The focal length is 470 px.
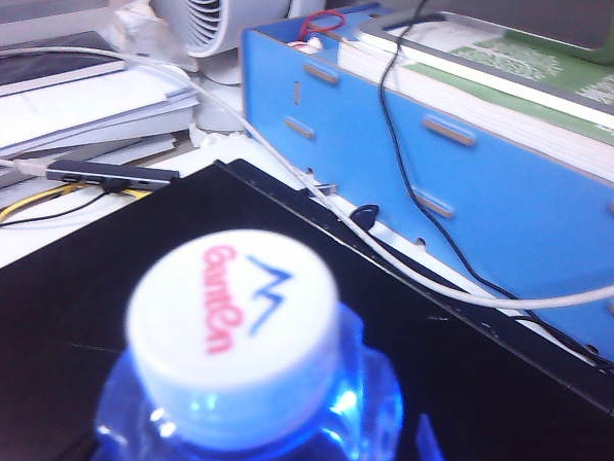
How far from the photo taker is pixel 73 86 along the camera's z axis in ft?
1.83

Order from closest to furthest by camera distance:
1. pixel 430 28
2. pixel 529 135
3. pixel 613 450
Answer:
pixel 613 450, pixel 529 135, pixel 430 28

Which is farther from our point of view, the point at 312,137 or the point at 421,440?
the point at 312,137

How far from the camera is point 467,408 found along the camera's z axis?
0.25m

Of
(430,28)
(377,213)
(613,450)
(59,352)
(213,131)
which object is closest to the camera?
(613,450)

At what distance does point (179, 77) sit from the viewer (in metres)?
0.59

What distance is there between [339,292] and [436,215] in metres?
0.11

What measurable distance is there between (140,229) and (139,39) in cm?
35.0

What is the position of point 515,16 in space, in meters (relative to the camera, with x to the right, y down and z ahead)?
(0.195, -0.199, 0.433)

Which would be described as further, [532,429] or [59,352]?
[59,352]

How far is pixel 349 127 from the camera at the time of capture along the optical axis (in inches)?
15.78

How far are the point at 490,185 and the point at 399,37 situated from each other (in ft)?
0.53

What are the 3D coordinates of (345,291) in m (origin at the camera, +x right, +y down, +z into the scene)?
(0.026, 0.041, 0.313)

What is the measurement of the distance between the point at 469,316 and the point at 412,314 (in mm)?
37

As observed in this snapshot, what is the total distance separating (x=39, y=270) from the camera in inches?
12.79

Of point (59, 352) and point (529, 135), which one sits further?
point (529, 135)

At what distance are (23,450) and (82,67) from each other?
47.7 cm

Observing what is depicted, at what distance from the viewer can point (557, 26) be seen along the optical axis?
0.41 m

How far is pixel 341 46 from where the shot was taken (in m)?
0.40

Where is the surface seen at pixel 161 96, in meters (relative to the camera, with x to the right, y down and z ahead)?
(-0.172, -0.160, 0.561)

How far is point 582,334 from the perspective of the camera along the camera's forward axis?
0.30 metres

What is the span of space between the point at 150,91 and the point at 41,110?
0.12 meters

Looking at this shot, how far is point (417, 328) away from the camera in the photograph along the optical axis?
291 millimetres
